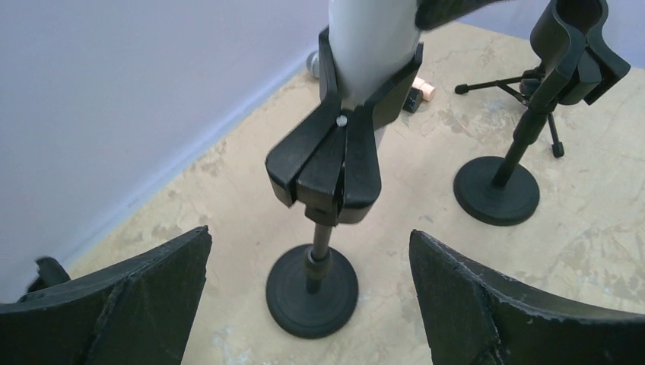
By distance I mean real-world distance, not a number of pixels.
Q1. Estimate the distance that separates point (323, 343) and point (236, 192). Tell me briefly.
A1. About 25.4 cm, straight-line.

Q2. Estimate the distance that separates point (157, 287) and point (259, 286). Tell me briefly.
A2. About 32.7 cm, straight-line.

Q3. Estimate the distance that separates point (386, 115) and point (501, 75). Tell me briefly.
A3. About 57.1 cm, straight-line.

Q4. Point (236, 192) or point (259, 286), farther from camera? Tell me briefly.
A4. point (236, 192)

